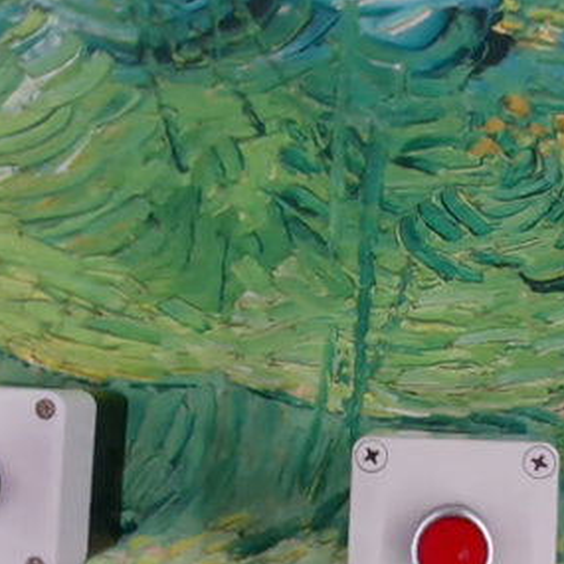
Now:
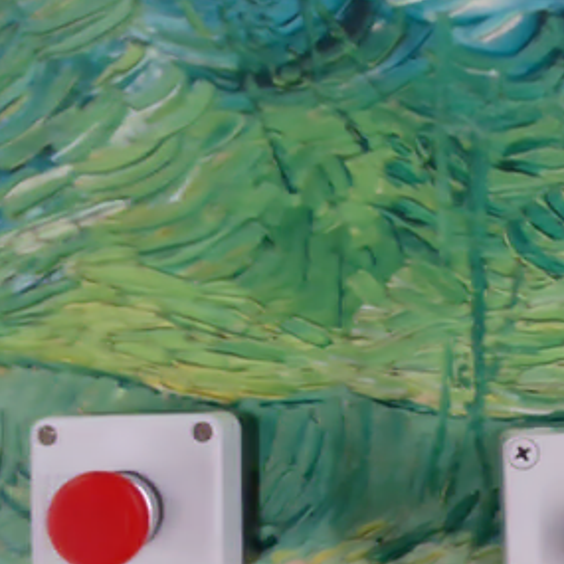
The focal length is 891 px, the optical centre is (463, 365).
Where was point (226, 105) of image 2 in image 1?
[123, 78]
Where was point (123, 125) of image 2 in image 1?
[17, 91]
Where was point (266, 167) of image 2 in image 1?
[157, 143]
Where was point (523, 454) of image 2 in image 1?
[372, 456]
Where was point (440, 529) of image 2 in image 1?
[306, 526]
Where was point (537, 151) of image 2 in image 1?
[436, 149]
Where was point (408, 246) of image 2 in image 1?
[297, 235]
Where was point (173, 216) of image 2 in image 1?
[58, 187]
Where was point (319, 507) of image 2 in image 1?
[183, 495]
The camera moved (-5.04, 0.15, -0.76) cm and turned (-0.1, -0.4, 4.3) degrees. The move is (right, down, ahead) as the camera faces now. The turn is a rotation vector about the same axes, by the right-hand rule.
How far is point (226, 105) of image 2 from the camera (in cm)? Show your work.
In image 1: (123, 78)
Lens distortion: small
With the camera's turn undone = (123, 78) rotated by (0.1, 0.4, -4.3) degrees = (109, 103)
Parallax in x = 109 - 226 = -117 px
Pixels from centre = 109 - 463 = -354 px
Depth = (focal length * move right - pixels from centre * move ahead) / parallax = (891 * (-5.04) - (-354) * (-0.76)) / (-117) = (-4490.64 - 269.04) / (-117) = -4759.68 / (-117) = 40.7 cm
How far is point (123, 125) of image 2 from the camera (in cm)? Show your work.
In image 1: (17, 91)
Lens distortion: small
With the camera's turn undone = (17, 91) rotated by (0.1, 0.4, -4.3) degrees = (5, 124)
Parallax in x = 5 - 123 = -118 px
Pixels from centre = 5 - 463 = -458 px
Depth = (focal length * move right - pixels from centre * move ahead) / parallax = (891 * (-5.04) - (-458) * (-0.76)) / (-118) = (-4490.64 - 348.08) / (-118) = -4838.72 / (-118) = 41.0 cm
